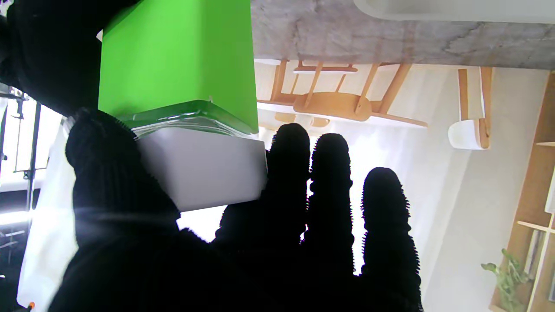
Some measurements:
**Estimate the distance from the camera to point (491, 276).**
Approximately 0.297 m.

**Could you estimate how far point (469, 56) is from the camera?**
About 0.354 m from the camera.

**Is point (318, 59) less than 0.32 m from the camera?**
No.

**Measure how far point (469, 56) and point (531, 232) are from each other.**
Somewhere around 0.256 m.

**Would you say point (491, 109) is behind point (531, 232), depth-wise, from the camera's view?**
Yes.

